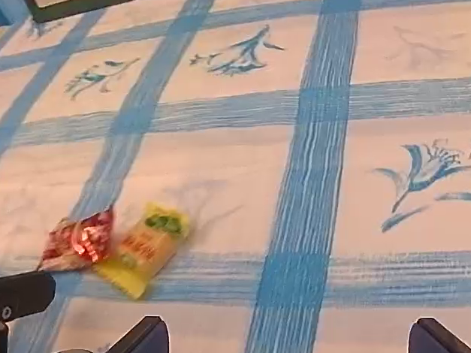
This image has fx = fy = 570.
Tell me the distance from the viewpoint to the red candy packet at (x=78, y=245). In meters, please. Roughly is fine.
0.26 m

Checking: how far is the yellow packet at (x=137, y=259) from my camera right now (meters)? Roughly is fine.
0.25 m

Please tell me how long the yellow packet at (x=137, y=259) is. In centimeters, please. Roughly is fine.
5 cm

